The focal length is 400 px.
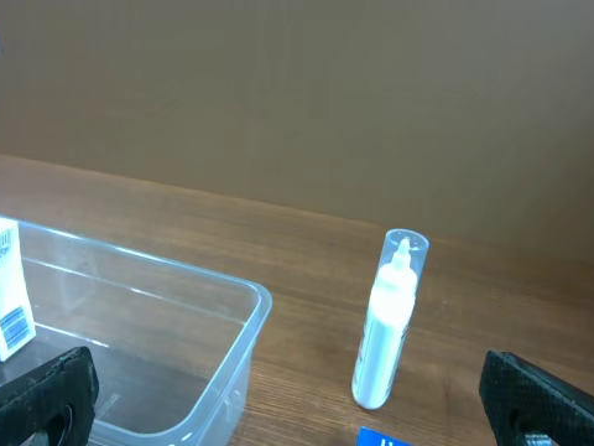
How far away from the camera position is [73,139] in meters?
0.684

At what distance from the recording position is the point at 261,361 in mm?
342

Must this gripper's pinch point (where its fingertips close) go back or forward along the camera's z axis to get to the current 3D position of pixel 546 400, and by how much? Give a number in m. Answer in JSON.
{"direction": "back", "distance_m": 0.022}

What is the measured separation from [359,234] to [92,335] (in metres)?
0.361

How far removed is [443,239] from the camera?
593mm

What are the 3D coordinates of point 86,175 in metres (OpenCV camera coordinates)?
(-0.355, -0.080, 0.675)

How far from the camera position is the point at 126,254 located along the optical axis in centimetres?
28.4

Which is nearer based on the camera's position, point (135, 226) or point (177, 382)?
point (177, 382)

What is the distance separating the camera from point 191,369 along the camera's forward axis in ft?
1.068

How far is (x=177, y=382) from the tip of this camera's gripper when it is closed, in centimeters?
25.3

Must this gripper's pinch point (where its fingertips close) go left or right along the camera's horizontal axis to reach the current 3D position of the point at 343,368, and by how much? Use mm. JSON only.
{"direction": "right", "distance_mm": 40}

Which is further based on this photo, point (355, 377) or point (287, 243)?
point (287, 243)

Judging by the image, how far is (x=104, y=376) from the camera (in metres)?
0.310

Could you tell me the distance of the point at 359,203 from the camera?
60.8cm

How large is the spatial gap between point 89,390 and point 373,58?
513mm

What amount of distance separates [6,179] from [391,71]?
1.968 ft

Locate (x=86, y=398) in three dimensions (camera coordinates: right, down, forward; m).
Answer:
(-0.047, 0.039, 0.090)

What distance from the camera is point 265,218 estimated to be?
59.5cm

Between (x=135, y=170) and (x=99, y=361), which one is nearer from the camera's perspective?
(x=99, y=361)

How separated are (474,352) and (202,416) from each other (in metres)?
0.287

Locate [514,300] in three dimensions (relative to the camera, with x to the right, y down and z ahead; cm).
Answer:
(25.5, 9.1, 46.6)

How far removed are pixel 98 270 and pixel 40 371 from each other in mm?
235

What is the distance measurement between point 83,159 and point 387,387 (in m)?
0.636

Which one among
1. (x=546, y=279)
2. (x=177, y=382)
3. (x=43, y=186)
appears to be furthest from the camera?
(x=43, y=186)

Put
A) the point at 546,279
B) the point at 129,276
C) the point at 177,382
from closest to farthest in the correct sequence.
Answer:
the point at 129,276
the point at 177,382
the point at 546,279

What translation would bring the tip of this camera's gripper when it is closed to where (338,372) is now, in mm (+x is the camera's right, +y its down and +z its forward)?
(35, 92, 246)

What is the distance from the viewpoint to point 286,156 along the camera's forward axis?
60.3cm
